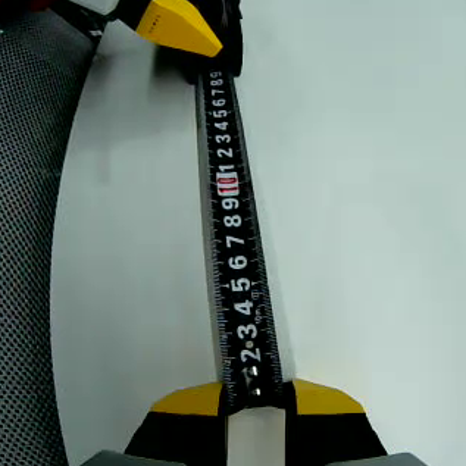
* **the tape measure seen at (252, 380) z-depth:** 11cm.
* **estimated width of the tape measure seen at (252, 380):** 2cm.
